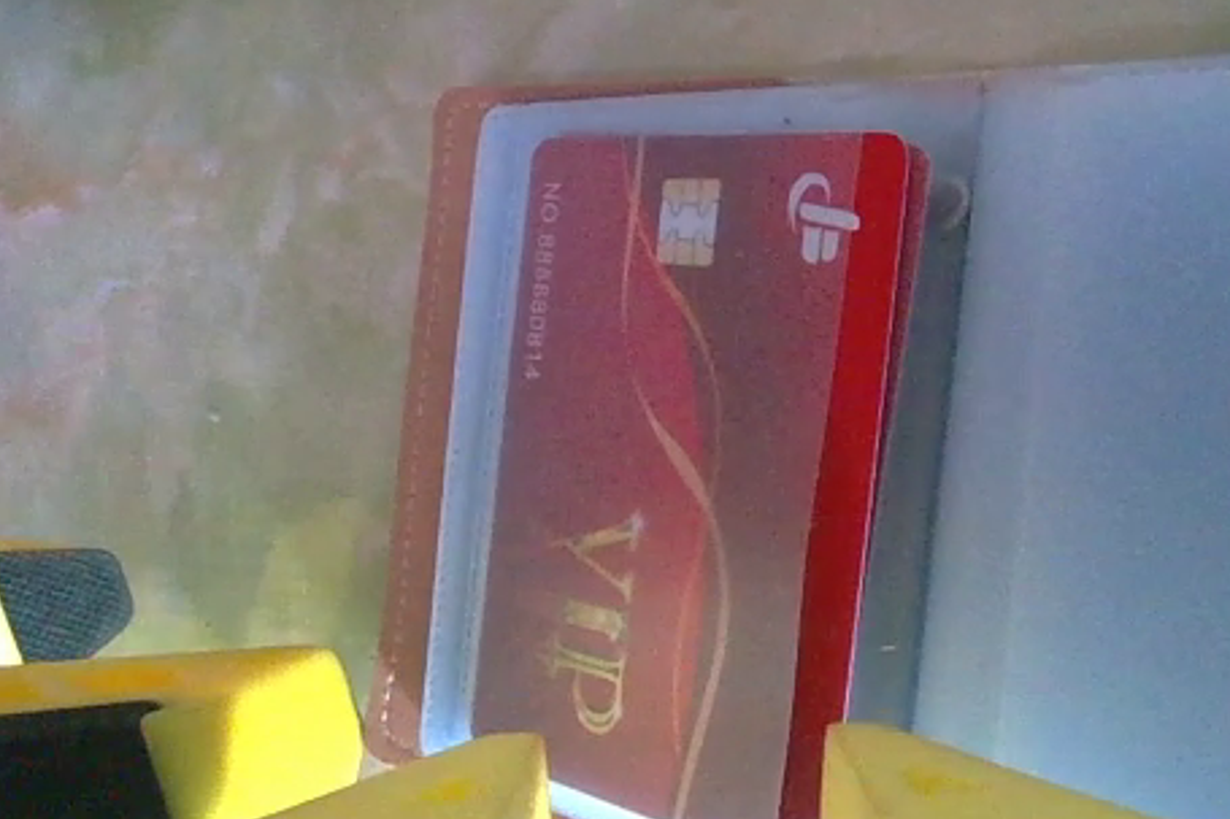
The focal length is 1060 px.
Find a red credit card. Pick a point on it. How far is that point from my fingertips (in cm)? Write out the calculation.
Where the fingertips would meet: pixel (686, 781), depth ≈ 9.3 cm
Red credit card: pixel (709, 279), depth ≈ 13.0 cm
Forward = object depth − fingertip depth = 13.0 − 9.3 = 3.7 cm
Right of the fingertips ≈ 0.3 cm
Down from the fingertips ≈ -4.8 cm
Distance = √(forward² + right² + down²) = √(3.7² + 0.3² + (-4.8)²) = 6.1 cm
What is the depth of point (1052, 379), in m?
0.105
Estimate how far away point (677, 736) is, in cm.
12.9
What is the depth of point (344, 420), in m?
0.179
